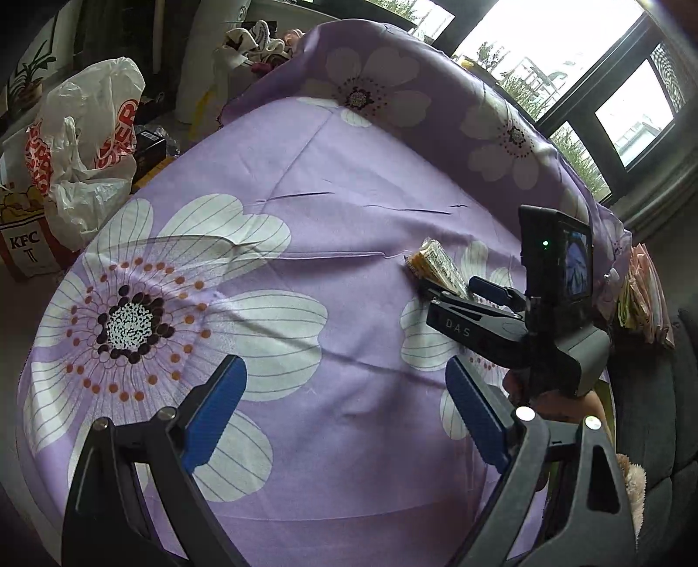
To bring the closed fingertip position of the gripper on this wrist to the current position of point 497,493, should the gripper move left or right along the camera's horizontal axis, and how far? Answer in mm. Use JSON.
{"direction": "right", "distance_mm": 35}

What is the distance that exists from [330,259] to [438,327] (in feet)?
0.323

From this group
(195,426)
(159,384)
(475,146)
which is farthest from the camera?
(475,146)

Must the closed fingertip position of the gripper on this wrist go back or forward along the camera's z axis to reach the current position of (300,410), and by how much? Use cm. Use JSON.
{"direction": "forward", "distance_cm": 2.2}

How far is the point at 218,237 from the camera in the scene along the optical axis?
0.173 metres

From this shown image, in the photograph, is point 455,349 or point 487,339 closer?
point 487,339

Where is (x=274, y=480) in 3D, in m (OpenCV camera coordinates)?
(-0.044, 0.114, 0.122)

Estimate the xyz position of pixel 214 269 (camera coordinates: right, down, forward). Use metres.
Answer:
(-0.090, -0.011, 0.163)

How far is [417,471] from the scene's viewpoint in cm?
16.4

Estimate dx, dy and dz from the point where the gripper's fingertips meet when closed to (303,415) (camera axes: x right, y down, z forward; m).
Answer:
(-0.028, 0.046, 0.021)

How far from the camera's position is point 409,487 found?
0.153m

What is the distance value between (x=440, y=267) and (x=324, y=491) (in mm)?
226

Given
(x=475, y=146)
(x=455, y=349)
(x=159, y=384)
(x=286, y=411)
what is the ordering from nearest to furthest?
(x=159, y=384), (x=286, y=411), (x=455, y=349), (x=475, y=146)

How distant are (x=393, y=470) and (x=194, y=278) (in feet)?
0.626

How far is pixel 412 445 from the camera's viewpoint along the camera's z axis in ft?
0.572

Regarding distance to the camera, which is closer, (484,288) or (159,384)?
(159,384)

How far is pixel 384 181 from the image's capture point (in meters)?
0.310

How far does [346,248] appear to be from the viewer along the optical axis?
0.223 meters

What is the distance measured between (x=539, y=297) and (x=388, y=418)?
0.435ft

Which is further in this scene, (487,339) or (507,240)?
(507,240)

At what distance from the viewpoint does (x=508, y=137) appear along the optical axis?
41.0cm

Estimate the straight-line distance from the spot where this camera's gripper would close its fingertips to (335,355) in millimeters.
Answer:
55

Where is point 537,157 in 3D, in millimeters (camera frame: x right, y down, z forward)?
(406, -276, 423)

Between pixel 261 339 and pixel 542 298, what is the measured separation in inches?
6.89

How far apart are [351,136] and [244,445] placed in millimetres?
365

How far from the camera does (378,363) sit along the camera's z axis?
7.73 inches

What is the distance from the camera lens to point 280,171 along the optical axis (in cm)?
23.3
